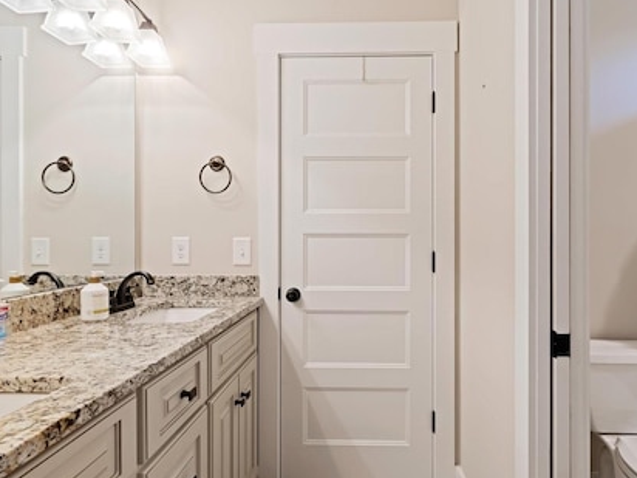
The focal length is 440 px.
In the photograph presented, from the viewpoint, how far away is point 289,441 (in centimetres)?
208

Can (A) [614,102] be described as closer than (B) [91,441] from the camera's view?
No

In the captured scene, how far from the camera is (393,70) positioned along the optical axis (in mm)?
2081

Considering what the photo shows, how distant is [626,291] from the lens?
5.84 ft

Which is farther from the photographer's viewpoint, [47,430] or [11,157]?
[11,157]

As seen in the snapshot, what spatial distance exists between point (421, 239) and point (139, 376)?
1425 millimetres

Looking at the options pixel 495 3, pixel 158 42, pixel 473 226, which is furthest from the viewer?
pixel 158 42

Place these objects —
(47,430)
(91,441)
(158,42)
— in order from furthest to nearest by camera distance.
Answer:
(158,42) → (91,441) → (47,430)

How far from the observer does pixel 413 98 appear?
207cm

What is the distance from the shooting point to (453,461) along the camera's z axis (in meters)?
1.98

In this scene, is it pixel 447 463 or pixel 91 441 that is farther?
pixel 447 463

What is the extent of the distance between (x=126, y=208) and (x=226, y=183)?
18.5 inches

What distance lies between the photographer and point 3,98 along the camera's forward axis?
145 cm

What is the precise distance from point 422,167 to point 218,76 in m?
1.08

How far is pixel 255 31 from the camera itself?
2.16 meters

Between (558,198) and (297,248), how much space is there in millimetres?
1260

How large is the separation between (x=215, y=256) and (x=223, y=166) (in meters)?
0.43

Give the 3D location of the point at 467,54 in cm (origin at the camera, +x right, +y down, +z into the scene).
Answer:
(66, -80, 189)

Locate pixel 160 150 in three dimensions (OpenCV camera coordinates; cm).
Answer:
(-76, -42, 222)

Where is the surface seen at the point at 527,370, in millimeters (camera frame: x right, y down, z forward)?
(556, 348, 1093)

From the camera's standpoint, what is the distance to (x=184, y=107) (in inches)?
86.8

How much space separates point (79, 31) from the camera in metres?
1.80

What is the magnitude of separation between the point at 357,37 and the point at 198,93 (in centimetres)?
81
